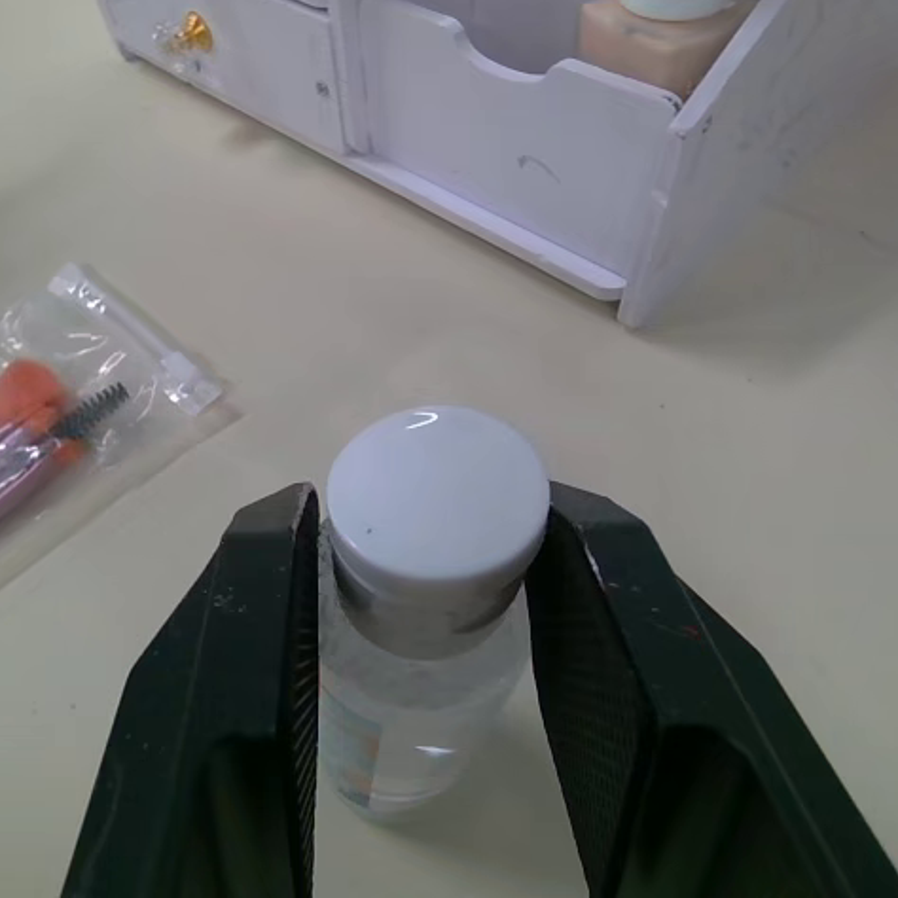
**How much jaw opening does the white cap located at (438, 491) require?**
around 2.3 centimetres

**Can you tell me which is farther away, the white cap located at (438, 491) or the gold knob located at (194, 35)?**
the gold knob

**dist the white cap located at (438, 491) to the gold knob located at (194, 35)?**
around 27.2 centimetres

